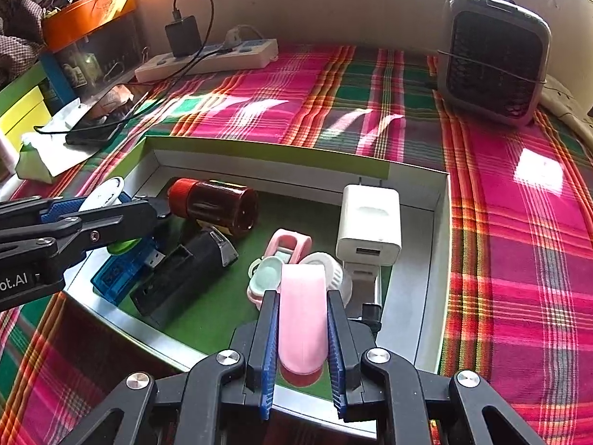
- If the picture were rotated 270 degrees clockwise, would the blue translucent usb meter located at x=120, y=273 appear above or below the white plug-in charger block located at x=367, y=222?
- Below.
- If the black rectangular holder located at x=185, y=275 had to be moved to sit on the centre marker, should it go left or right?
- Right.
- After rotating the image 180 degrees, does the white plug-in charger block located at x=367, y=222 appear to the left of the blue translucent usb meter located at x=120, y=273?
- Yes.
